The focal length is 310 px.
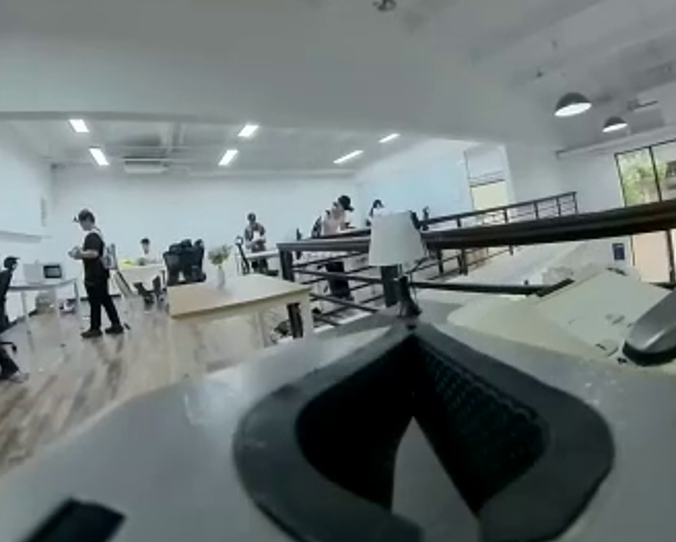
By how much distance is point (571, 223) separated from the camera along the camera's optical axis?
2.445ft

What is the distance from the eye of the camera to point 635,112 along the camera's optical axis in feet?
12.570

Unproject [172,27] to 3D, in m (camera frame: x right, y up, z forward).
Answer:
(-1.577, 1.954, 2.091)

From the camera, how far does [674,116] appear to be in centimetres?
321.5

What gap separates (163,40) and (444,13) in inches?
127.32

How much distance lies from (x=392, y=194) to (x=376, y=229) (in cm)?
469.2

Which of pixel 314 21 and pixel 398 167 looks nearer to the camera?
pixel 314 21

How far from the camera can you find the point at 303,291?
194.9 centimetres

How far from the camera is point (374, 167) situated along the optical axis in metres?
5.623

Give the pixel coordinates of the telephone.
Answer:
(592,308)

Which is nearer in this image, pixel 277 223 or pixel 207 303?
pixel 207 303

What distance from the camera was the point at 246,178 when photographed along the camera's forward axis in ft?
20.336

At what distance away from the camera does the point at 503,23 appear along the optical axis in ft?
9.562

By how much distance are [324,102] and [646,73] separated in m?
6.466

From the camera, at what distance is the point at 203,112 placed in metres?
2.395

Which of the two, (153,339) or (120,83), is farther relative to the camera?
(153,339)

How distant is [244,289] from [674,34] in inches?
275.98

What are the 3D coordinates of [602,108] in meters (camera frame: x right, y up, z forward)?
(5.450, 3.073, 4.334)
